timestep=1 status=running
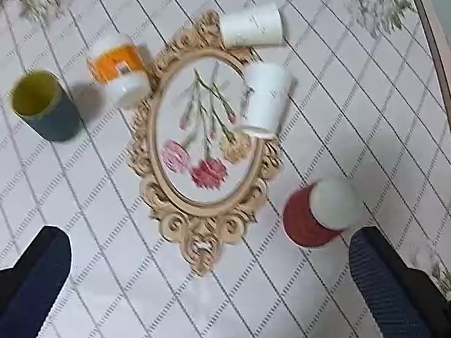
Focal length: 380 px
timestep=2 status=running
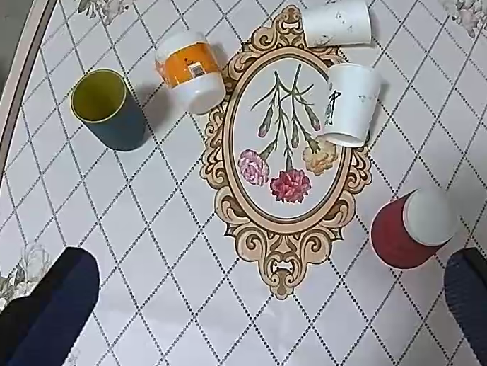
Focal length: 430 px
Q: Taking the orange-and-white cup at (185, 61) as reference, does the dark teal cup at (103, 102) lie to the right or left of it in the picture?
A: Left.
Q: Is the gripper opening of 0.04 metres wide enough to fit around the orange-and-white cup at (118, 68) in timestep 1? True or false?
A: False.
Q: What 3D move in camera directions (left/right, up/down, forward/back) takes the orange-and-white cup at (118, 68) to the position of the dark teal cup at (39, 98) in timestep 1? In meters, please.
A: Left: 0.105 metres / down: 0.040 metres / back: 0.023 metres.
